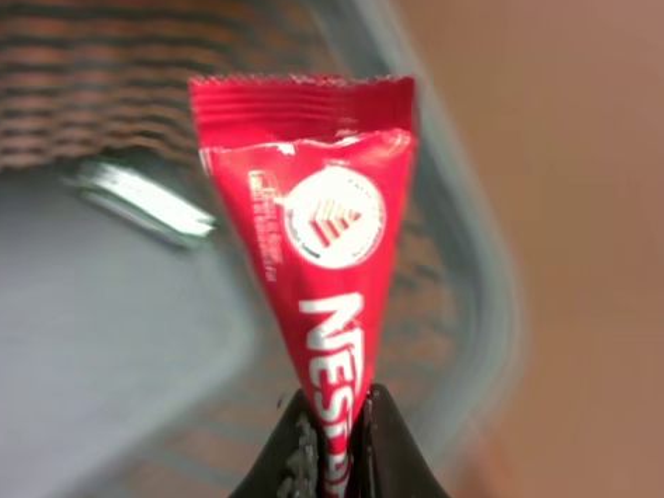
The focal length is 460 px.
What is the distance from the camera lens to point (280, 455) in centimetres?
6.8

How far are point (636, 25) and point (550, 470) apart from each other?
0.53 m

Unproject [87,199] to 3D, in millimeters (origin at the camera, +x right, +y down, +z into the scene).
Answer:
(-199, -40, 376)

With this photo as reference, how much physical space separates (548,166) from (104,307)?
18.11 inches

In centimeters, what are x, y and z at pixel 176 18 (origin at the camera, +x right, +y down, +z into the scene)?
(-9.4, -13.9, 27.5)

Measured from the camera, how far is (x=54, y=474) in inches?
12.37

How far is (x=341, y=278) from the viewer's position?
8.2 centimetres

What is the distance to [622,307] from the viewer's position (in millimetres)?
494

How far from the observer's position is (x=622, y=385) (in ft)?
1.70

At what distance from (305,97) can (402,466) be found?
0.07 metres

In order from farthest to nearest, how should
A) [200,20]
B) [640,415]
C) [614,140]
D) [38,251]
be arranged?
[640,415], [614,140], [38,251], [200,20]

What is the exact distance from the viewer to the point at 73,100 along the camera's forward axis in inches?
11.77

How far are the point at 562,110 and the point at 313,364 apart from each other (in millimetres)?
489

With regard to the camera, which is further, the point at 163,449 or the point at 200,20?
the point at 163,449

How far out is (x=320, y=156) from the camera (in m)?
0.08

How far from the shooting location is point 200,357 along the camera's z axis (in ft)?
1.30

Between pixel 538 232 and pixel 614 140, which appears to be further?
pixel 538 232

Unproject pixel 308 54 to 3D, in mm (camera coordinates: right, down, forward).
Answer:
(-16, -131, 305)

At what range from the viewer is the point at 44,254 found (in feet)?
1.14

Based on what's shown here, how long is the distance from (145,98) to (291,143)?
11.77 inches

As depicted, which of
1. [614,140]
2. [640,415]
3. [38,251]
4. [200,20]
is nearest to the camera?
[200,20]

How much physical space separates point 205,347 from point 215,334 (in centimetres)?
1.4
